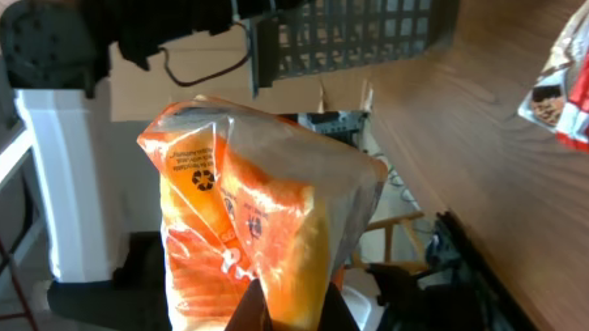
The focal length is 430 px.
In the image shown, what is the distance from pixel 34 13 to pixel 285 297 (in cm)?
29.5

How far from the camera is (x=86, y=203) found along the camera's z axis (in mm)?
357

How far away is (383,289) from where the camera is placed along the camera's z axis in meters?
0.478

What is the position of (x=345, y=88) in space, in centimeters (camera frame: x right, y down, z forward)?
(12.0, -18.0, 98.4)

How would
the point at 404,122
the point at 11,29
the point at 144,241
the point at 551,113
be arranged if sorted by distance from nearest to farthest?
the point at 11,29
the point at 551,113
the point at 144,241
the point at 404,122

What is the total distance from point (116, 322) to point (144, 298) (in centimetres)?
3.6

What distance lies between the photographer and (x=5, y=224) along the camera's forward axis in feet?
12.355

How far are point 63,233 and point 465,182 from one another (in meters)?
0.478

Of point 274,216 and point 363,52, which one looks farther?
point 363,52

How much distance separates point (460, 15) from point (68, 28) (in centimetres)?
46.6

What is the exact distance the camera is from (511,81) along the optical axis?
455 mm

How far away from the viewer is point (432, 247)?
24.88 inches

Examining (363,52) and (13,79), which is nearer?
(13,79)

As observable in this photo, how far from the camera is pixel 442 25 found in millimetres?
556

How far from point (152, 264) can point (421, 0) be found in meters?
0.443

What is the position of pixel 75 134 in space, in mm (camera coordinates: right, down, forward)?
(-169, -24, 327)

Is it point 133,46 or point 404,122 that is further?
point 404,122

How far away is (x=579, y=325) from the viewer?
1.283ft

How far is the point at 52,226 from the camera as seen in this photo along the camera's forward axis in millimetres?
361

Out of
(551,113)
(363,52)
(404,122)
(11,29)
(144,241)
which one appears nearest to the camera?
(11,29)

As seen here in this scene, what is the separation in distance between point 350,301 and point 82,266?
27.3cm

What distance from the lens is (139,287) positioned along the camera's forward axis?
1.276 feet

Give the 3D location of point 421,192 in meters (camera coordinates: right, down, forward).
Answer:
(0.217, 0.047, 0.725)
